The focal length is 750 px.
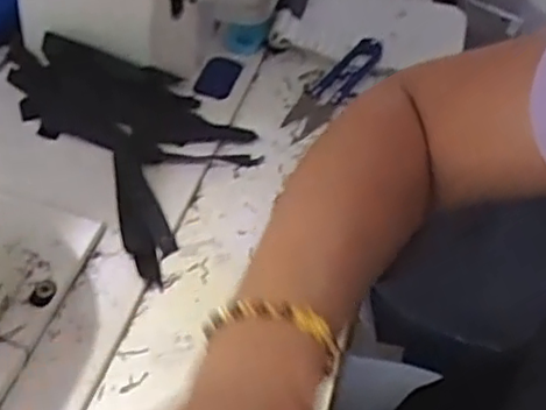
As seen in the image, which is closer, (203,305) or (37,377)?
(37,377)

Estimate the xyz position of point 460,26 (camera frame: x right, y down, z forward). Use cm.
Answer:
(14.7, -14.2, 61.1)

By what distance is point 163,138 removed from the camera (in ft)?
1.661

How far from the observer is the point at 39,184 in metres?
0.463

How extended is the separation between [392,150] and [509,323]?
48.5 cm

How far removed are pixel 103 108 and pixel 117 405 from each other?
218mm

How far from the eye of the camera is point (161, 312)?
0.416 metres

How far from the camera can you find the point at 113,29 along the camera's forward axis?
553 millimetres

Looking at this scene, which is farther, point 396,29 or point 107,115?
point 396,29

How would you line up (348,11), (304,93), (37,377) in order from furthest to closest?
(348,11)
(304,93)
(37,377)

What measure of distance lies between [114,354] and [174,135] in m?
0.171

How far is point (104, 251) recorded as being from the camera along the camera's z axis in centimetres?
43.7

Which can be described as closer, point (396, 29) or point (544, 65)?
point (544, 65)

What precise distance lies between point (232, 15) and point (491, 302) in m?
0.457

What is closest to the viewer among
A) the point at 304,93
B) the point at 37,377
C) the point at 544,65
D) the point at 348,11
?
the point at 544,65

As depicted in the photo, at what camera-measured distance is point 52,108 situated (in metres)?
0.508

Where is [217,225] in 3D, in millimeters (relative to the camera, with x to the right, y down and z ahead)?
(-35, 13, 465)

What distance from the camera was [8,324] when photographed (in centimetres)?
38.6

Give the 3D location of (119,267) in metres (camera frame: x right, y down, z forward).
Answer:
(-0.089, 0.036, 0.429)

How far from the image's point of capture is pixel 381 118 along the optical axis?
0.376 meters

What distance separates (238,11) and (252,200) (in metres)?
0.121

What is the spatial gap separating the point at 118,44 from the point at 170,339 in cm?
27.1

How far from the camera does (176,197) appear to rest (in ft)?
1.571
